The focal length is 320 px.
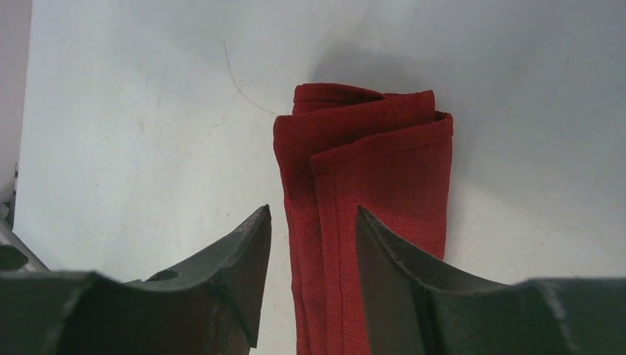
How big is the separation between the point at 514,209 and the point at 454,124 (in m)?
0.053

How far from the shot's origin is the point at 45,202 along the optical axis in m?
0.351

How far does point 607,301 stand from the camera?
1.27 inches

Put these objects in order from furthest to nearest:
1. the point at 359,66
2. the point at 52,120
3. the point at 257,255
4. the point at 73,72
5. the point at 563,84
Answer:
the point at 52,120 → the point at 73,72 → the point at 359,66 → the point at 563,84 → the point at 257,255

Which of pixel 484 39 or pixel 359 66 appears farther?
pixel 359 66

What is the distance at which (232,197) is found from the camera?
23.8cm

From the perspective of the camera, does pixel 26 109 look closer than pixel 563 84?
No

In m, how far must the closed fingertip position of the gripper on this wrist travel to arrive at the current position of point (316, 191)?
0.018

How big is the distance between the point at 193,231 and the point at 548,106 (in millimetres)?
252

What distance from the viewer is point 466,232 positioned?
17.3 cm

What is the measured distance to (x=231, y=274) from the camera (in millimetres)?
77

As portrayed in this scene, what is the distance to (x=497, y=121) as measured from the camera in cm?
15.9

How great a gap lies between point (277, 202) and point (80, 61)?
0.232 m

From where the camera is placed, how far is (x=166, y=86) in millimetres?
247

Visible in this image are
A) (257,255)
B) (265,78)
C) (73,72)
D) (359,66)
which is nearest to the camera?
(257,255)

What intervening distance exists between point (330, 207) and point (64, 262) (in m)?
0.357

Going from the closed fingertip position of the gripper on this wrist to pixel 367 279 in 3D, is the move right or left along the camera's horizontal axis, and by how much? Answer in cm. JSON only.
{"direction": "right", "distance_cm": 1.9}

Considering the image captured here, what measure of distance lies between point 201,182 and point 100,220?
14.7 cm

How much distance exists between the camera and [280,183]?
21.8 centimetres

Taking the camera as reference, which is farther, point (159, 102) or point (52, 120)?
point (52, 120)

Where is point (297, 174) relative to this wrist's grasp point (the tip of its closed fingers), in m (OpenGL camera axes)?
(-0.007, 0.018, -0.012)

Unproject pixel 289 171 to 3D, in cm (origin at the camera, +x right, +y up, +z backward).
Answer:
(-1.3, 0.3, -16.1)

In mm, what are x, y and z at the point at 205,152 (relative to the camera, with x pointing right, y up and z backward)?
(-84, 19, -241)

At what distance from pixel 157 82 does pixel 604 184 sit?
11.38 inches

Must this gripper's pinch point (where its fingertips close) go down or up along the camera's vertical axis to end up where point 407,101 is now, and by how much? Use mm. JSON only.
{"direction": "up", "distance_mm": 53}

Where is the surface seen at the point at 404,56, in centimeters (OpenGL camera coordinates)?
(4.8, 6.5, -17.2)

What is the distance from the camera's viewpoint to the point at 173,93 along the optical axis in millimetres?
245
